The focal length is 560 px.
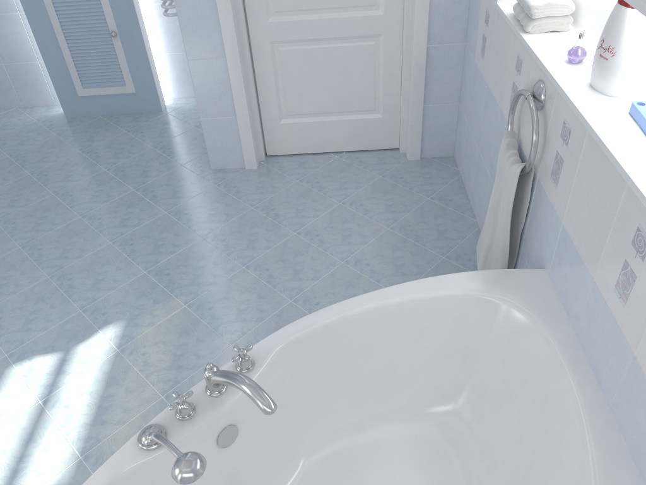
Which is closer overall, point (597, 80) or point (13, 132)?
point (597, 80)

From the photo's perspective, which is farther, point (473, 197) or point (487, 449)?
point (473, 197)

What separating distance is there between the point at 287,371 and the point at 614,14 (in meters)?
1.38

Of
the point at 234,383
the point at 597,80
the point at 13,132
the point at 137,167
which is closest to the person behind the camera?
the point at 234,383

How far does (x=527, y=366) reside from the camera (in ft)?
5.65

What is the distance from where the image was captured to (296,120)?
3251 millimetres

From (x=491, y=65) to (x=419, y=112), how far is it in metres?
0.69

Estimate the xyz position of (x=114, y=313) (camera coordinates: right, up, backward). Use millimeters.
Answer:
(-919, -313, -2466)

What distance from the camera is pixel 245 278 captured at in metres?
2.59

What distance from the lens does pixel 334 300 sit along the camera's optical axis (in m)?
2.44

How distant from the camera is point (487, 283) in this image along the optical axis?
6.05 ft

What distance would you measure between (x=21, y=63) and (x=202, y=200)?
77.5 inches

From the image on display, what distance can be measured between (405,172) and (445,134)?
0.32 metres

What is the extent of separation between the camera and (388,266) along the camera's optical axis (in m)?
2.59

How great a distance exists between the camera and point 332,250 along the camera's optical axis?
270cm

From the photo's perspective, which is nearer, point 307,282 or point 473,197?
point 307,282

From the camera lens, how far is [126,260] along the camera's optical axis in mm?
2737

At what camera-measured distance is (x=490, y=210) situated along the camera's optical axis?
2236 millimetres

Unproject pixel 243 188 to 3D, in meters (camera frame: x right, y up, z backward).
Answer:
(-0.45, 0.30, -3.15)

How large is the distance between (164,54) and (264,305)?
2.30 meters

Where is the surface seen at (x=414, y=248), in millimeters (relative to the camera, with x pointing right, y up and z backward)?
(439, -29, -2675)

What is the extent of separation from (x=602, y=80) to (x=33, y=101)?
3909 mm

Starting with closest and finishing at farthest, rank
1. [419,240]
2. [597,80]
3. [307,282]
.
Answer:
[597,80]
[307,282]
[419,240]
